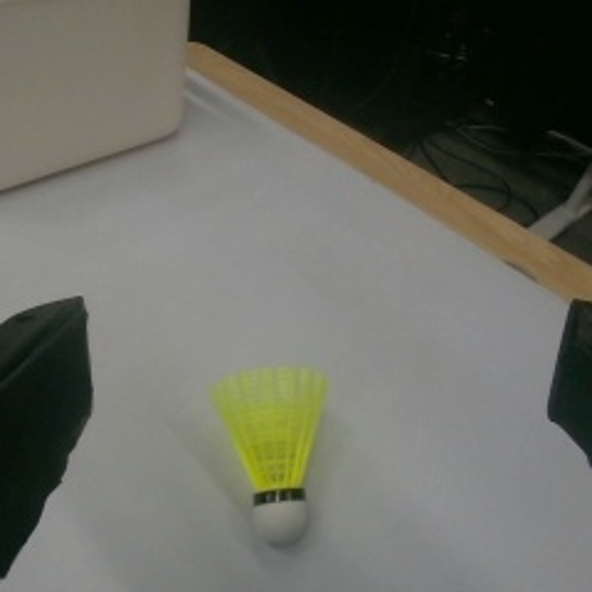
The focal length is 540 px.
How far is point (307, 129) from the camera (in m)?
0.597
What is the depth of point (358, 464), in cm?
30.3
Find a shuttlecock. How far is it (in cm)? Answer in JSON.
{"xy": [267, 400], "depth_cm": 27.1}
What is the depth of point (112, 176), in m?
0.467
